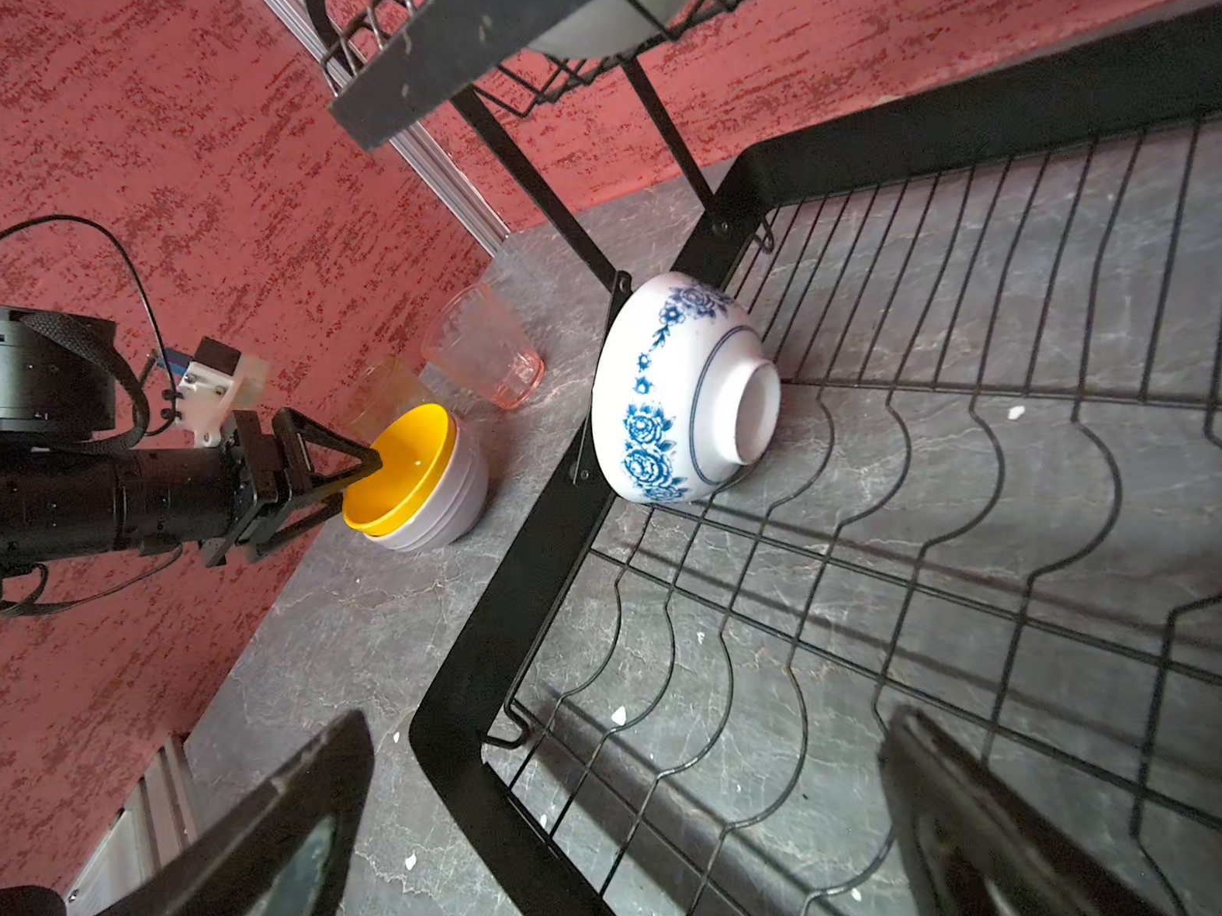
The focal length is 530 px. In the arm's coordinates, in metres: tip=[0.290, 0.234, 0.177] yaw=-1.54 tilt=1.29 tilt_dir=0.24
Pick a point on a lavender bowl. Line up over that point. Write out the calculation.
Lavender bowl: at (460, 491)
Where the gripper would land: (870, 854)
Offset right in the picture ≈ -0.223 m
Offset up in the picture ≈ 0.227 m
Picture right, in the arm's axes = (cos(yaw), sin(yaw)) = (cos(-1.54), sin(-1.54)) = (0.031, -1.000)
Picture up, in the arm's axes = (-sin(yaw), cos(yaw)) = (1.000, 0.031)
Move = offset right * picture right + offset up * picture up = -0.223 * (0.031, -1.000) + 0.227 * (1.000, 0.031) = (0.220, 0.230) m
Goal = tip + move = (0.290, 0.234) + (0.220, 0.230) = (0.510, 0.464) m
Distance to move = sqrt(0.220^2 + 0.230^2) = 0.318 m
Lined up before the move (within 0.02 m)? 0.318 >= 0.02, so no
